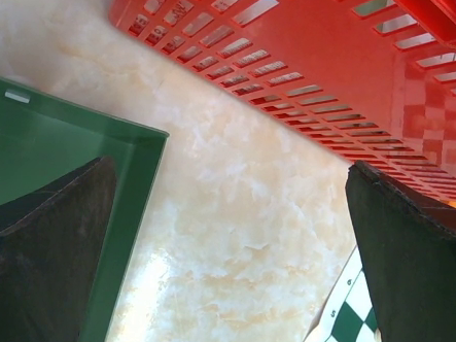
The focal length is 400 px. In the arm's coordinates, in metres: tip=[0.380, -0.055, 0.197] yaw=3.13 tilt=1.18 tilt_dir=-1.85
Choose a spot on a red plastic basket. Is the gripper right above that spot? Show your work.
Red plastic basket: at (448, 113)
Spot straight below the gripper: (100, 191)
Gap right in the picture ~ 0.158 m
Gap up in the picture ~ 0.043 m
Picture right, in the arm's axes = (cos(yaw), sin(yaw)) = (cos(3.13), sin(3.13)) = (-1.000, 0.012)
Picture up, in the arm's axes = (-sin(yaw), cos(yaw)) = (-0.012, -1.000)
Move = gap right * picture right + gap up * picture up = 0.158 * (-1.000, 0.012) + 0.043 * (-0.012, -1.000) = (-0.159, -0.041) m
Target = tip + move = (0.380, -0.055) + (-0.159, -0.041) = (0.221, -0.096) m
Length of the move = sqrt((-0.159)**2 + (-0.041)**2) = 0.164 m
Lined up (within 0.02 m)? 0.164 >= 0.02, so no
